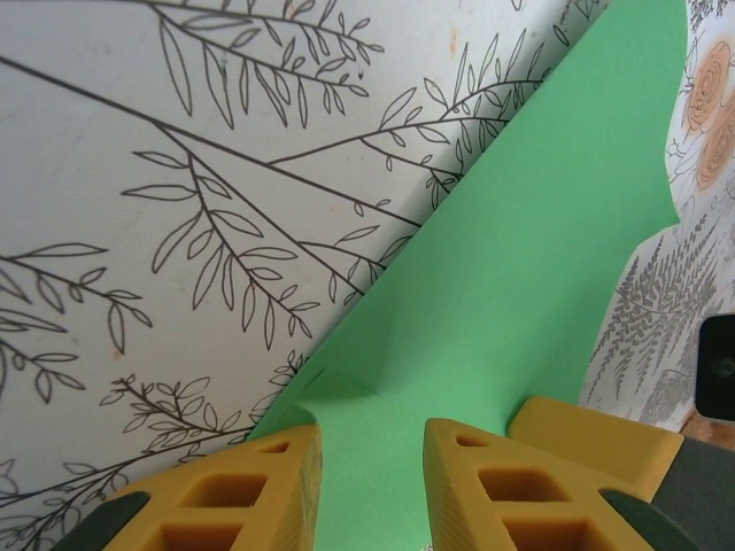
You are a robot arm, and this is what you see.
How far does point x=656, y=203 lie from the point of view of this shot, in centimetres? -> Roughly 15.4 cm from the viewpoint.
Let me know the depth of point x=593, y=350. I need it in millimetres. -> Maybe 179 mm.
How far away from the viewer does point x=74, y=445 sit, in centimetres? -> It's about 6.3 cm away.
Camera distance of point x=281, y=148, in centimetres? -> Somewhere near 6.5 cm.
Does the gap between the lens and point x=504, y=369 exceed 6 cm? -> yes
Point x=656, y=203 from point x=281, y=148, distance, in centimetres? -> 14.4 cm or so.
